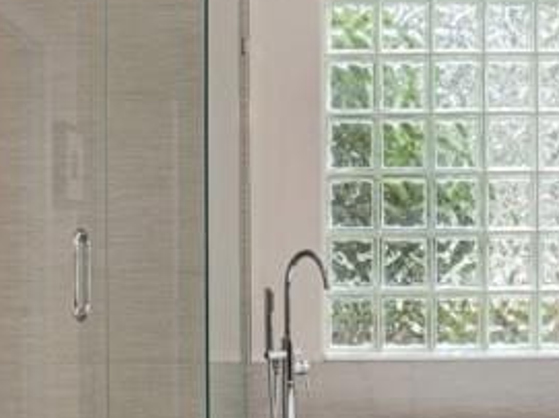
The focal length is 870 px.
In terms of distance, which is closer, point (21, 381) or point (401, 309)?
point (21, 381)

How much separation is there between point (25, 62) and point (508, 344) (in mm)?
1890

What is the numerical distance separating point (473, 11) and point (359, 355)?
1.34 metres

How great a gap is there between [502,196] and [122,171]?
1419 mm

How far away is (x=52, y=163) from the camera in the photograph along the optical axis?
2514 mm

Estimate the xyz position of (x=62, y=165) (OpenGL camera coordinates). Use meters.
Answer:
(-0.61, 0.12, -2.51)

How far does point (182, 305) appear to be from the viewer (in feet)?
7.99

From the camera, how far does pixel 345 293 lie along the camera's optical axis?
316 cm

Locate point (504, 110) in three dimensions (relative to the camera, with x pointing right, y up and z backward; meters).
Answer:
(0.83, 0.36, -3.17)

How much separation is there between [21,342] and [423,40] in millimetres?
1770

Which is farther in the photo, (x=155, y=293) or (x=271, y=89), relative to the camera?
(x=271, y=89)

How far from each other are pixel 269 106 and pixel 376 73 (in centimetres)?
42

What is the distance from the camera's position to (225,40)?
2854 mm

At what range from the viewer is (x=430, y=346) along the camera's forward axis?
312 centimetres

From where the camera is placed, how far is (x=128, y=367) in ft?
8.06

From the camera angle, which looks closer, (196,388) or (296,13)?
(196,388)

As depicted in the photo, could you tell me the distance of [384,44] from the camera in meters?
3.23

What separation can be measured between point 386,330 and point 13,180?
1405mm

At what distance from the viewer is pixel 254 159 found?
3161 mm

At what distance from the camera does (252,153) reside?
10.4ft

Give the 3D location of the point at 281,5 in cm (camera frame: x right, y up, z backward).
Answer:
(1, 73, -319)
